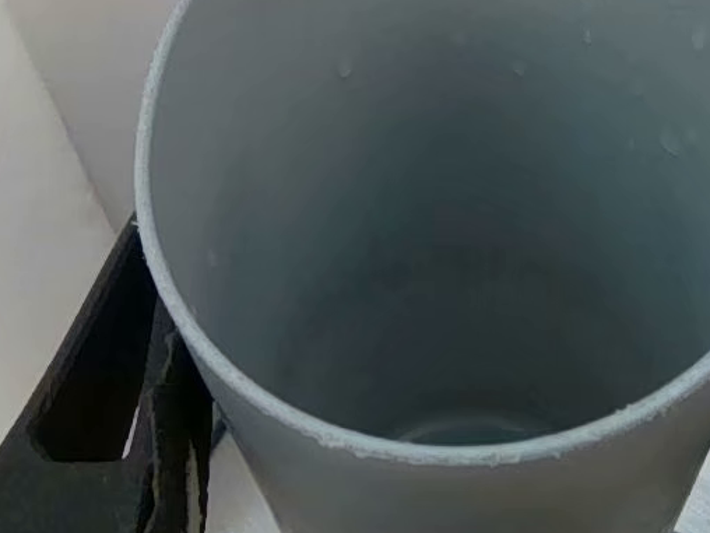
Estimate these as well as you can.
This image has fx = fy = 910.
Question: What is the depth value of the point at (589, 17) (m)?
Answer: I'd estimate 0.108 m.

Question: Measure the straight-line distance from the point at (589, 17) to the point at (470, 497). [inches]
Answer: They're about 2.4 in apart.

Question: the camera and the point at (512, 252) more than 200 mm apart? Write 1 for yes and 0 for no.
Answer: 0

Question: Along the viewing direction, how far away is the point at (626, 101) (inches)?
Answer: It's roughly 4.4 in from the lens.

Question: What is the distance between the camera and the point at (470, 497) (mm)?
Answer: Its depth is about 75 mm.

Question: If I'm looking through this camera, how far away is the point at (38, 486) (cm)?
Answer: Somewhere near 8.0 cm.

